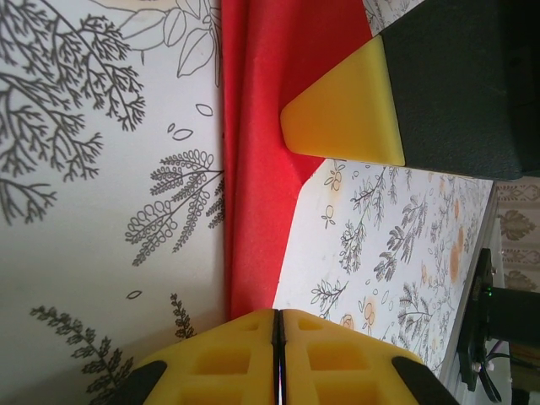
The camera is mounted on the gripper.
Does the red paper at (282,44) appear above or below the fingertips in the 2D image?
Above.
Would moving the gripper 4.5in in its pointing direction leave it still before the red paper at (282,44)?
Nope.
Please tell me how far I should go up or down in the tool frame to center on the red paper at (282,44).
Up 2.8in.
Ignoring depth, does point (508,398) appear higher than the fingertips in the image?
Nope.
